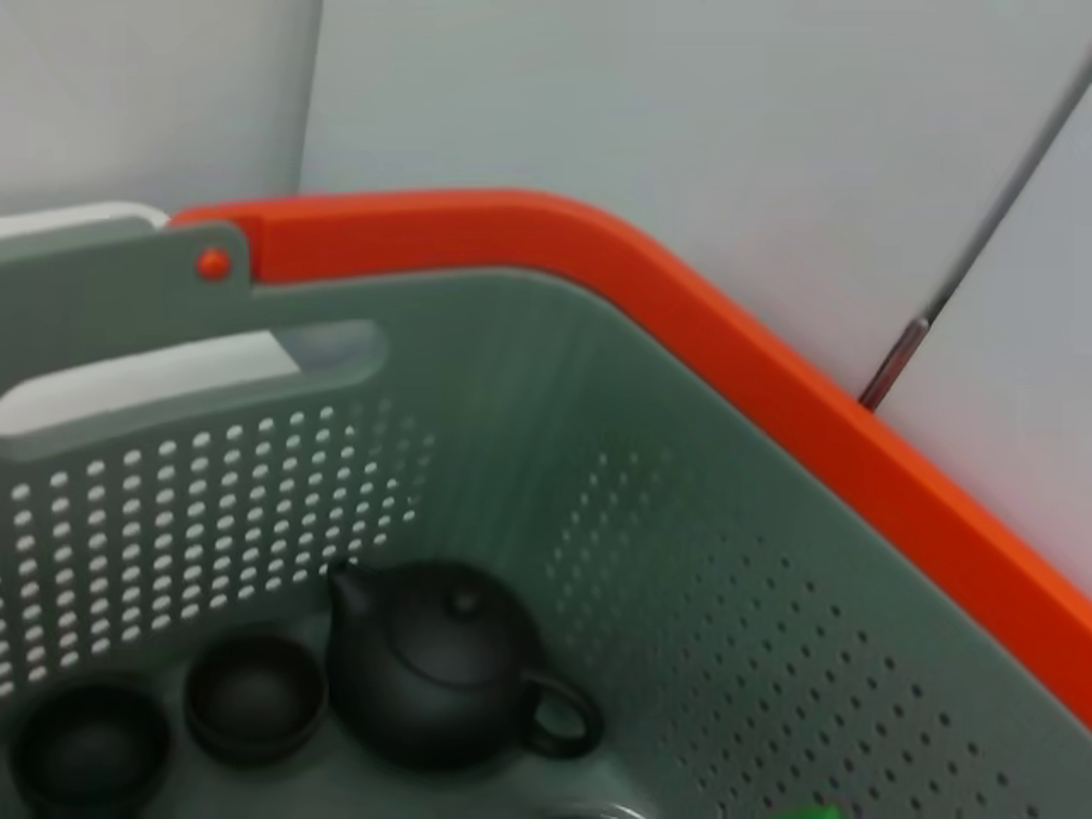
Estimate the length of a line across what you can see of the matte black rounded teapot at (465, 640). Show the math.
Real size ≈ 7.0 cm
Endpoints: (465, 565), (465, 765)
Size in pixels = 765 - 565 = 200 px
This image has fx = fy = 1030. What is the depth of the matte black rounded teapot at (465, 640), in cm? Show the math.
Distance = focal length · real size / size in pixels = 1030 · 7.0 / 200 = 36.0 cm
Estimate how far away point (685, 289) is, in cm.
32.0
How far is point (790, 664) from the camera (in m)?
0.323
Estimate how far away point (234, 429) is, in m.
0.322
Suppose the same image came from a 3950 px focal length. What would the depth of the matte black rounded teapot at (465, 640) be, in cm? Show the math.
Distance = focal length · real size / size in pixels = 3950 · 7.0 / 200 = 138.2 cm
